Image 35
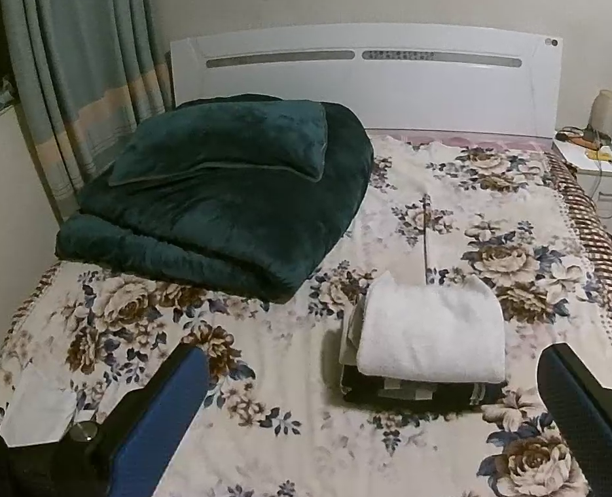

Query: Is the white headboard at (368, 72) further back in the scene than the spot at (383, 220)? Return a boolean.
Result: True
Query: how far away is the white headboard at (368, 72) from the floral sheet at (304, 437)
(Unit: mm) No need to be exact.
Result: It's about 1458 millimeters.
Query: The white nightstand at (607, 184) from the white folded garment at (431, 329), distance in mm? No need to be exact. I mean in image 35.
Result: My estimate is 1360 millimeters.
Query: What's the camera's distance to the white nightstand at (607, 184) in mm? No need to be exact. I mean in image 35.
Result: That's 1369 millimeters.
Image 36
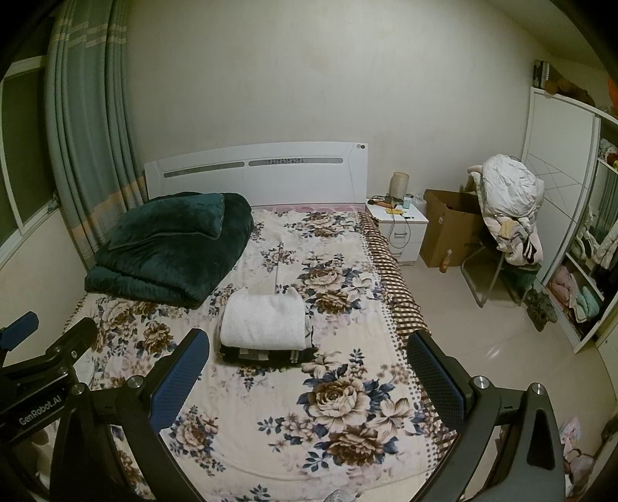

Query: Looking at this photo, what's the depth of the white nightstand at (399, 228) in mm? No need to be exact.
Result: About 1690 millimeters from the camera.
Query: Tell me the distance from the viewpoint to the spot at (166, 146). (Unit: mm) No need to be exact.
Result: Close to 1483 millimeters.
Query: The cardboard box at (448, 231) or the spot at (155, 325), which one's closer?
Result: The spot at (155, 325) sits closer.
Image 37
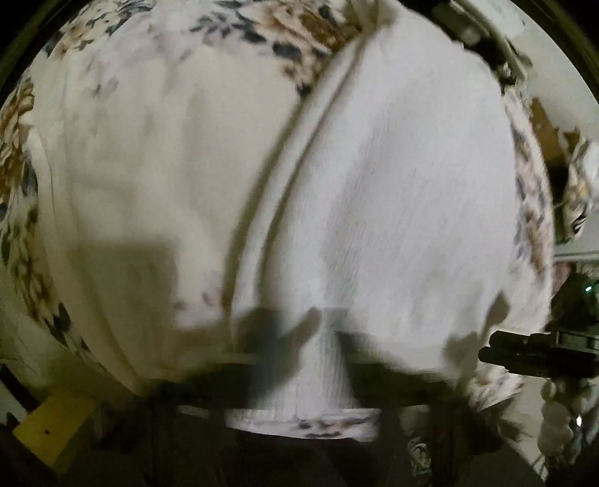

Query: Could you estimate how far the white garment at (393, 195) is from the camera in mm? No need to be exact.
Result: About 143 millimeters.
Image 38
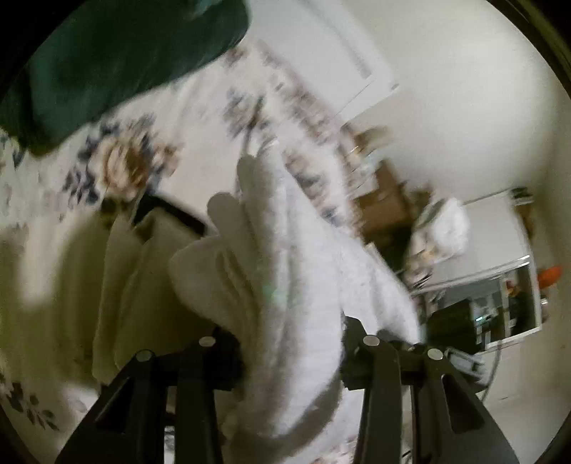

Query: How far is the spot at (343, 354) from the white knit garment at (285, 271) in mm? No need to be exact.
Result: Approximately 39 millimeters.
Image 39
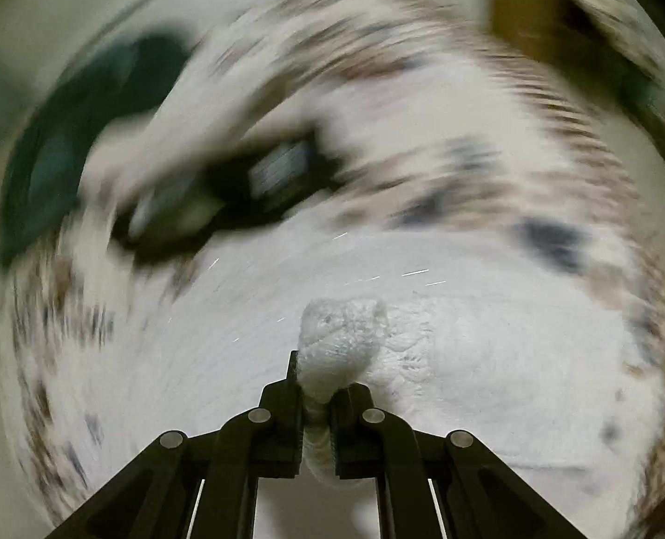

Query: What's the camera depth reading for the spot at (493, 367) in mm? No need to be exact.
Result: I'd estimate 129 millimeters.
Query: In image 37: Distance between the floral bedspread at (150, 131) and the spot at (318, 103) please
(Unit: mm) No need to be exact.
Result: Estimated: 110 millimeters.
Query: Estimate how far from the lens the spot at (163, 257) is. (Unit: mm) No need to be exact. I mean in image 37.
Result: Approximately 121 millimeters.
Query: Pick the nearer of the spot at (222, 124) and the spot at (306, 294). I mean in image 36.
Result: The spot at (306, 294), by the look of it.
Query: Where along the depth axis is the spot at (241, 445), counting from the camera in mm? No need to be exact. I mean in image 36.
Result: Roughly 521 millimeters from the viewpoint.
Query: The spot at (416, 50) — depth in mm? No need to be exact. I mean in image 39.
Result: Somewhere near 231 millimeters.
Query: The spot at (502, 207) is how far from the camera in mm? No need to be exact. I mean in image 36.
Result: Close to 1217 millimeters.
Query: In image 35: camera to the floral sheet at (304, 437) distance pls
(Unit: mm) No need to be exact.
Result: That's 707 millimeters.
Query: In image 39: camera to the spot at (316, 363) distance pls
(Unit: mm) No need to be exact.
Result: I'd say 86 millimeters.
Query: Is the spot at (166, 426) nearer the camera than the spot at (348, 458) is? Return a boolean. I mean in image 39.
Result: False
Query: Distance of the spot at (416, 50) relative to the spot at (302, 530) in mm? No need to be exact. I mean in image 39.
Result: Best guess: 423 millimeters.
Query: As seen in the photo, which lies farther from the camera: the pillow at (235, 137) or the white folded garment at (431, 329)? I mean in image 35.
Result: The pillow sits farther back.
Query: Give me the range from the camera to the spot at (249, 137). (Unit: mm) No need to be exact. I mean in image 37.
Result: That's 127 millimeters.
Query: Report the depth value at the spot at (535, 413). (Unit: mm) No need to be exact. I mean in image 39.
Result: Estimated at 113 millimeters.
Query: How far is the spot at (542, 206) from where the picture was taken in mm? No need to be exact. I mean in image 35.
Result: It's roughly 1160 millimeters from the lens.
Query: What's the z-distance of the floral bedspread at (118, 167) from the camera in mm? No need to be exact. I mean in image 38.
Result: Estimated at 238 millimeters.
